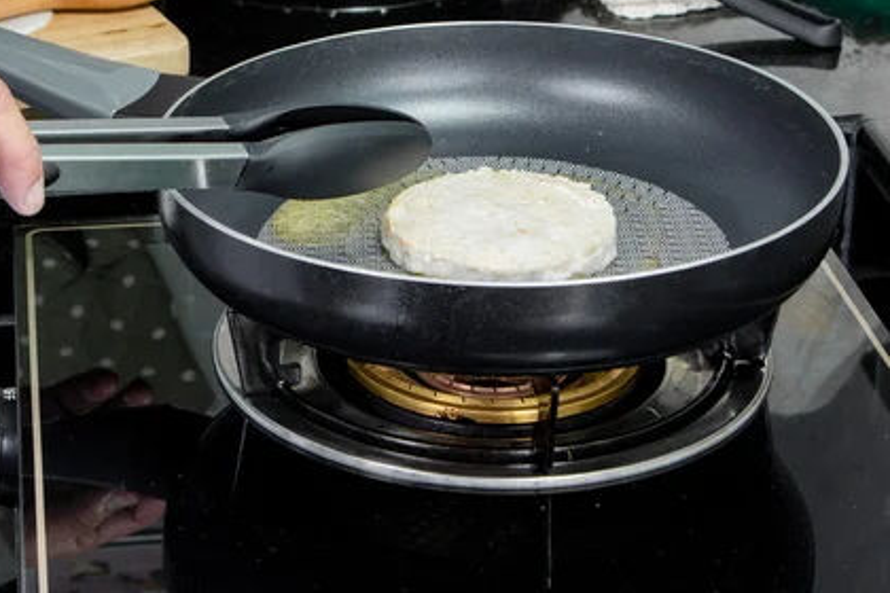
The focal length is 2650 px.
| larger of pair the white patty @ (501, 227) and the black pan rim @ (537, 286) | the black pan rim |
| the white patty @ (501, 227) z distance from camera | 1114 mm |
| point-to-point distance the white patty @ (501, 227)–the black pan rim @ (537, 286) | 131 mm |
